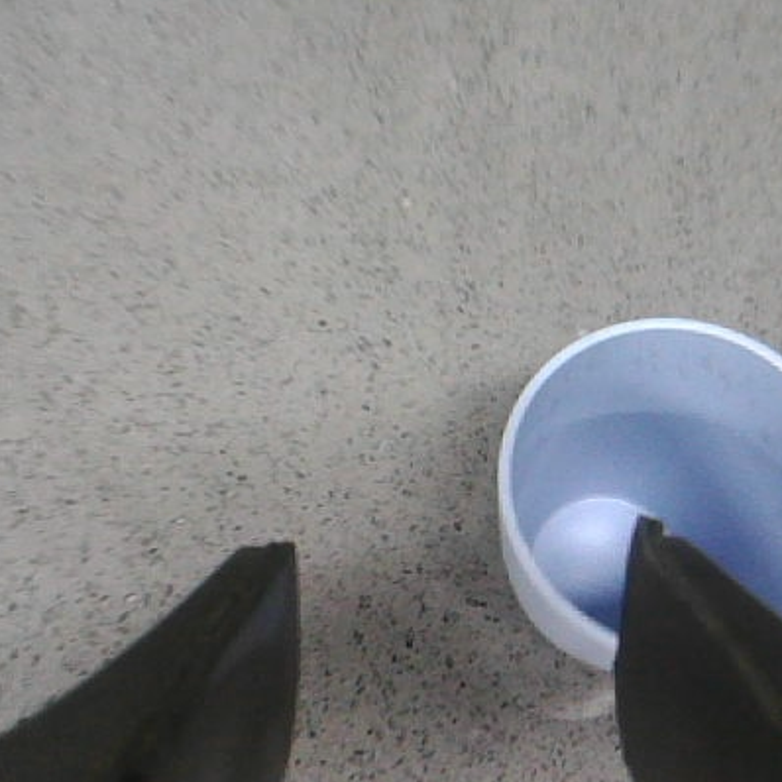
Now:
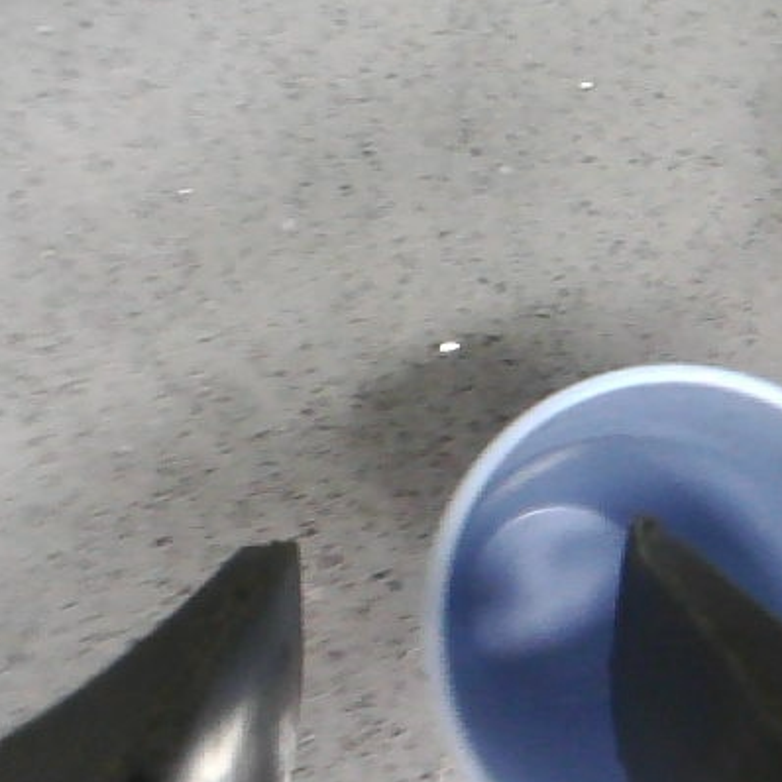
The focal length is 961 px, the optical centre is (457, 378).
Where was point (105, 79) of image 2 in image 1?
[759, 27]
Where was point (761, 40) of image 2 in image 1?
out of view
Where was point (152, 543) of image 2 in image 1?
[746, 297]
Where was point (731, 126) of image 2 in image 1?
out of view
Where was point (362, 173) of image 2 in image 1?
out of view
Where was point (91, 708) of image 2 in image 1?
on the gripper
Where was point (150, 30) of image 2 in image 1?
out of view
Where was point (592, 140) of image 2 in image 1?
out of view
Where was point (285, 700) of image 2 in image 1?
on the gripper
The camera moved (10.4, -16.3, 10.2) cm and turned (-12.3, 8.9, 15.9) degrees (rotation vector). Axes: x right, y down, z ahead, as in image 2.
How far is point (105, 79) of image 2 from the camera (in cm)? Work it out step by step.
Match in image 1: (759, 27)
Lens distortion: small
Without the rotation = (759, 27) rotated by (12.3, -8.9, -15.9) degrees = (483, -272)
Disparity in x = 483 − 105 = 378 px
Pixels from centre = 483 − 457 = 26 px
Depth = (focal length × move right − pixels from centre × move ahead) ÷ disparity = (961 × 10.4 − 26 × 10.2) ÷ 378 = (9994.4 − 265.2) ÷ 378 = 9729.2 ÷ 378 = 25.7 cm
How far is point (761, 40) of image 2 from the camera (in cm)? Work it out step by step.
Match in image 1: out of view, so can't triangulate
Estimated depth ≈ 27.9 cm
